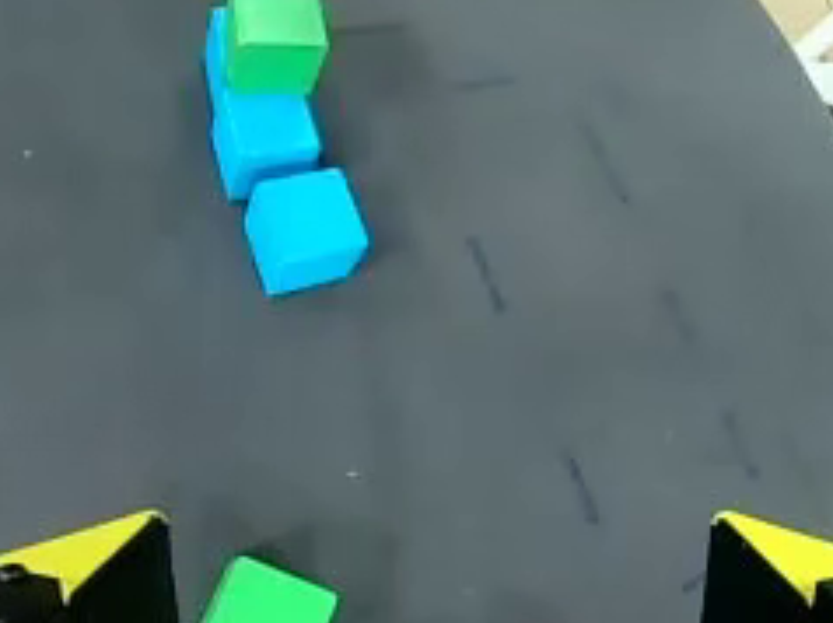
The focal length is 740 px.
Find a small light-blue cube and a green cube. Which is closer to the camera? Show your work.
Small light-blue cube: pixel (309, 236), depth ≈ 23.2 cm
Green cube: pixel (271, 614), depth ≈ 18.0 cm
Comparison: 18.0 < 23.2
Closer: green cube
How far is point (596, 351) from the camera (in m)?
0.29
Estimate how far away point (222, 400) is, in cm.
22.9
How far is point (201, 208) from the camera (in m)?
0.25
